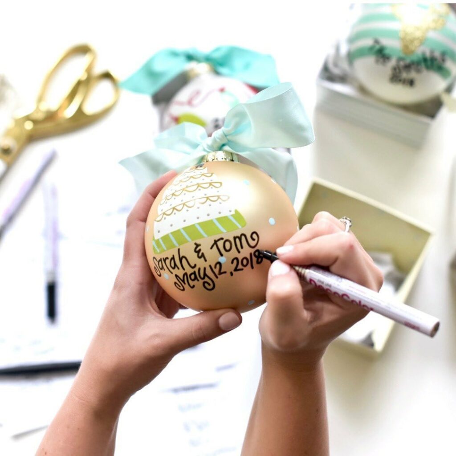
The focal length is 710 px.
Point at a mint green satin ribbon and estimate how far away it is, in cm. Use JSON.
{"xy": [236, 137], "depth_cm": 51.1}
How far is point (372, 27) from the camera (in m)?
0.696
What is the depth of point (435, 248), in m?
0.730
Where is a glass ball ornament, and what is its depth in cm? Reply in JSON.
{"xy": [217, 233], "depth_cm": 46.8}
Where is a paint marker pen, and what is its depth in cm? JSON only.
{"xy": [364, 297], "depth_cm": 42.4}
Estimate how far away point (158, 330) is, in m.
0.511
